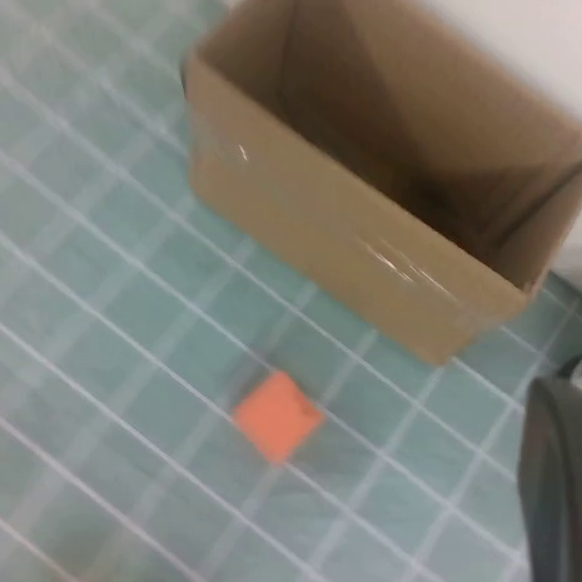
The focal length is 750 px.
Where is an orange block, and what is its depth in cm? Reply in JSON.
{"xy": [277, 416], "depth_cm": 42.3}
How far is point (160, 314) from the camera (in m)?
0.473
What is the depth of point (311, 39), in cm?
47.1
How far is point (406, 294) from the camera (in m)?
0.426
